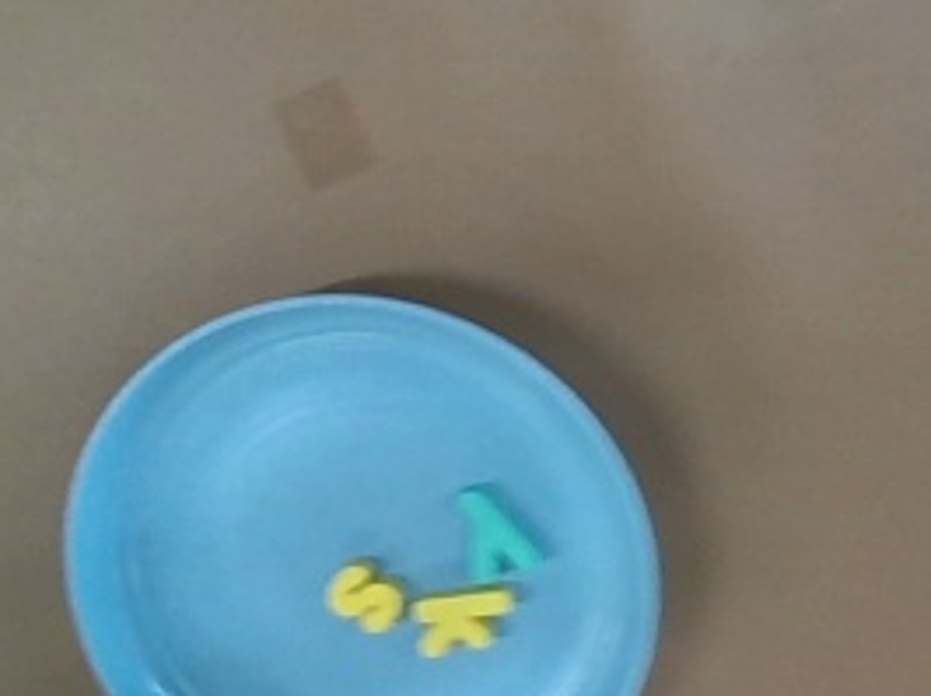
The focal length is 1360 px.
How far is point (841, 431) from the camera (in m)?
0.451
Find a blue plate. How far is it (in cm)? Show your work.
Location: (313, 438)
Opposite edges: (68, 570), (656, 570)
Apparent size = 656 - 68 = 588 px
Real size ≈ 19.7 cm
Depth = focal length × real size / apparent size = 1360 × 19.7 / 588 = 45.6 cm
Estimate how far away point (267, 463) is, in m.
0.459
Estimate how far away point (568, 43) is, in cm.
41.8
